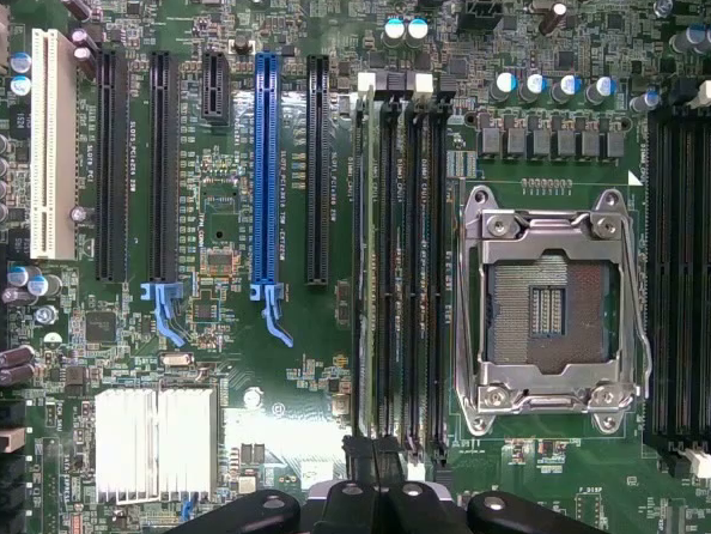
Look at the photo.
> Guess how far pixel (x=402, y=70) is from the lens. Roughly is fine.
0.20 meters.
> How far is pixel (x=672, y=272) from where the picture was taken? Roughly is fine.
0.20 meters.
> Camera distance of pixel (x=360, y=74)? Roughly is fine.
0.18 meters.
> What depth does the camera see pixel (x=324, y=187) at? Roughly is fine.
0.19 meters.
